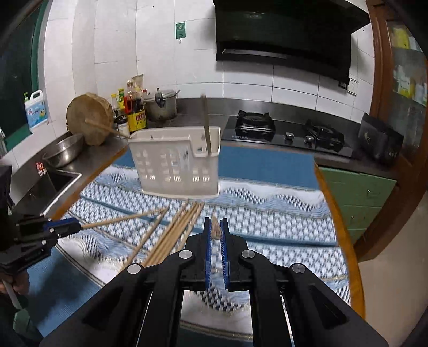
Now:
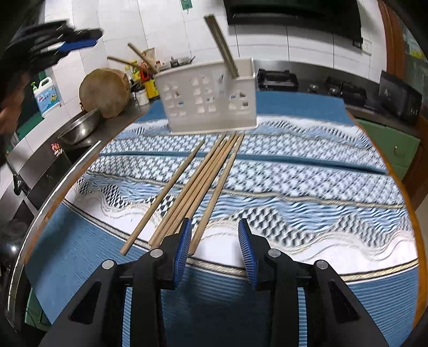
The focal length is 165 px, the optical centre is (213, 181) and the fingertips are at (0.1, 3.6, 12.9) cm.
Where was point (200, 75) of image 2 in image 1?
[167, 149]
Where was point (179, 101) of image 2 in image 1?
[149, 168]
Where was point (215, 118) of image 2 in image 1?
[180, 186]
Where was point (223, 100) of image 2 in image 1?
[187, 173]
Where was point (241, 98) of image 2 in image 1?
[203, 172]
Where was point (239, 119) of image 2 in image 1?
[201, 188]
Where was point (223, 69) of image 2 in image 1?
[188, 146]
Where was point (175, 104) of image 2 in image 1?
[146, 169]
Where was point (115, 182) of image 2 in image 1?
[94, 233]
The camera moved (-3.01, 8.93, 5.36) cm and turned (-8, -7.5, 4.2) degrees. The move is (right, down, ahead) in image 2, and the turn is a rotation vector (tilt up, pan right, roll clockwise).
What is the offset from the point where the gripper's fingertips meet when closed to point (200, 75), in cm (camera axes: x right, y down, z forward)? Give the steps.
Match in image 1: (167, 149)
Lens distortion: too large to triangulate
Depth by eye ≈ 24.6 cm
Right of the camera ≈ -2.3 cm
Down from the camera ≈ -18.7 cm
From the fingertips = (right, down, depth) - fingertips = (-2.3, -18.7, 24.6) - (0.1, 3.6, 12.9) = (-2.4, -22.3, 11.7) cm
If I closed now, would that point be between the fingertips? no
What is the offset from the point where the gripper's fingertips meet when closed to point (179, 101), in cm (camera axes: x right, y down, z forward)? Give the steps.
Match in image 1: (149, 168)
Lens distortion: too large to triangulate
Depth by eye ≈ 29.3 cm
Right of the camera ≈ -6.7 cm
Down from the camera ≈ -15.8 cm
From the fingertips = (right, down, depth) - fingertips = (-6.7, -15.8, 29.3) - (0.1, 3.6, 12.9) = (-6.8, -19.4, 16.4) cm
If I closed now, would that point be between the fingertips? no
